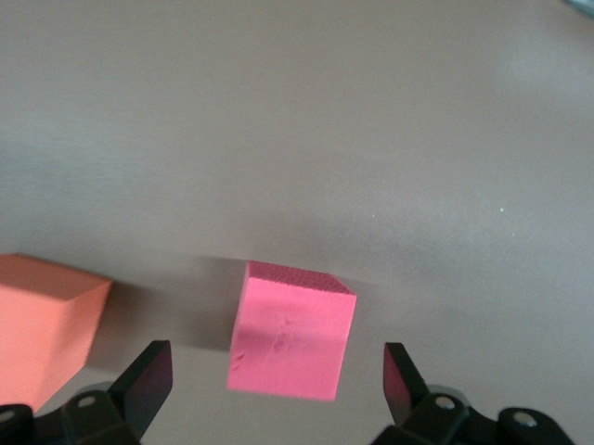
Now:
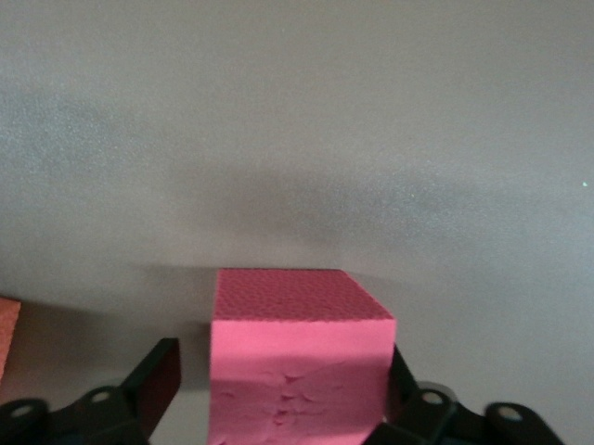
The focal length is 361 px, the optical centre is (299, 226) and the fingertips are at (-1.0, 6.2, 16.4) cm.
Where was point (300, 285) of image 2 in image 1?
[302, 274]
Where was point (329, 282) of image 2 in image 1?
[320, 277]
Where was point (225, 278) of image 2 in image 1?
[254, 264]
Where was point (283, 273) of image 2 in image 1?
[292, 269]
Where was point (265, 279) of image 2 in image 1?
[281, 269]
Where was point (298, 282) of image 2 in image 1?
[301, 273]
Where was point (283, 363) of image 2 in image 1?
[285, 310]
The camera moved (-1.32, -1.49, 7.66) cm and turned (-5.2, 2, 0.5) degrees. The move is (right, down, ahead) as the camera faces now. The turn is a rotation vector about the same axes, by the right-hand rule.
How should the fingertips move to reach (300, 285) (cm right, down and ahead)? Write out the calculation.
In image 1: (302, 274)
Lens distortion: small
Corrected for the turn = (302, 274) rotated by (5.2, -2, -0.5) degrees = (290, 241)
Shift in y = 241 - 285 = -44 px
Pixels from centre = 241 - 226 = 15 px
Depth = (focal length * move down - pixels from centre * move ahead) / shift = (361 * (-1.49) - 15 * 7.66) / (-44) = (-537.89 - 114.9) / (-44) = -652.79 / (-44) = 14.8 cm
Right of the camera = (x - centre x) * depth / focal length = (300 - 299) * 14.8 / 361 = 0.0 cm
Down from the camera = (y - centre y) * depth / focal length = (285 - 226) * 14.8 / 361 = 2.4 cm
Offset = (right, down, depth) - fingertips = (0.0, 2.4, 14.8) - (-1.0, 6.2, 16.4) = (1.0, -3.8, -1.6) cm
Would closing now pinch that exact spot? no
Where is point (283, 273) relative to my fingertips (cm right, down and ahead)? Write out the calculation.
In image 1: (292, 269)
Lens distortion: small
Corrected for the turn = (292, 269) rotated by (5.2, -2, -0.5) degrees = (280, 236)
Shift in y = 236 - 273 = -37 px
Pixels from centre = 236 - 226 = 10 px
Depth = (focal length * move down - pixels from centre * move ahead) / shift = (361 * (-1.49) - 10 * 7.66) / (-37) = (-537.89 - 76.6) / (-37) = -614.49 / (-37) = 16.6 cm
Right of the camera = (x - centre x) * depth / focal length = (283 - 299) * 16.6 / 361 = -0.7 cm
Down from the camera = (y - centre y) * depth / focal length = (273 - 226) * 16.6 / 361 = 2.2 cm
Offset = (right, down, depth) - fingertips = (-0.7, 2.2, 16.6) - (-1.0, 6.2, 16.4) = (0.3, -4.0, 0.2) cm
Would closing now pinch that exact spot? no
